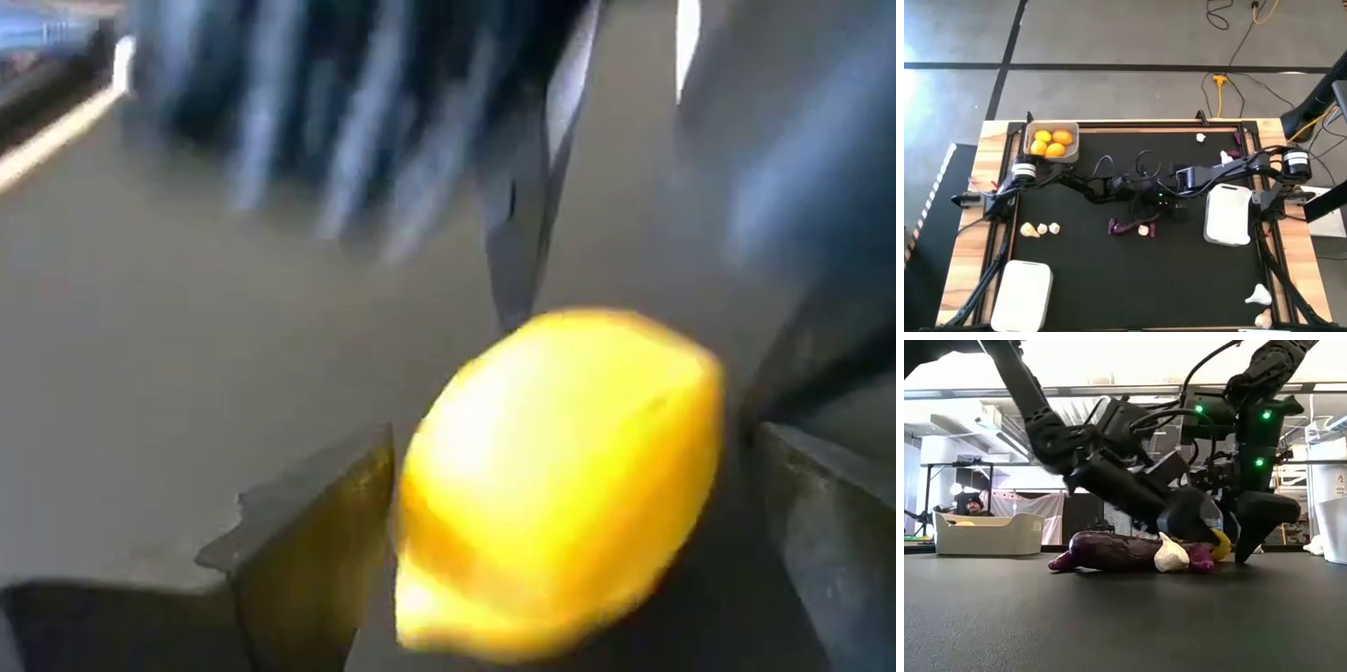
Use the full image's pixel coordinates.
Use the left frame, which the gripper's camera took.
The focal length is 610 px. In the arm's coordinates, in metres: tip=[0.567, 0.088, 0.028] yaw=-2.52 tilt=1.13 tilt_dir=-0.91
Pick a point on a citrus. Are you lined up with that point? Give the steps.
Citrus: pixel (555, 474)
Going straight down, the gripper lands at: (578, 446)
Gap right in the picture ~ -0.004 m
Gap up in the picture ~ -0.017 m
Picture right, in the arm's axes = (cos(yaw), sin(yaw)) = (cos(-2.52), sin(-2.52)) = (-0.813, -0.582)
Picture up, in the arm's axes = (-sin(yaw), cos(yaw)) = (0.582, -0.813)
Move = gap right * picture right + gap up * picture up = -0.004 * (-0.813, -0.582) + (-0.017) * (0.582, -0.813) = (-0.007, 0.016) m
Target = tip + move = (0.567, 0.088) + (-0.007, 0.016) = (0.560, 0.104) m
Distance to move = sqrt((-0.007)**2 + 0.016**2) = 0.017 m
Lined up (within 0.02 m)? 0.017 < 0.02, so yes
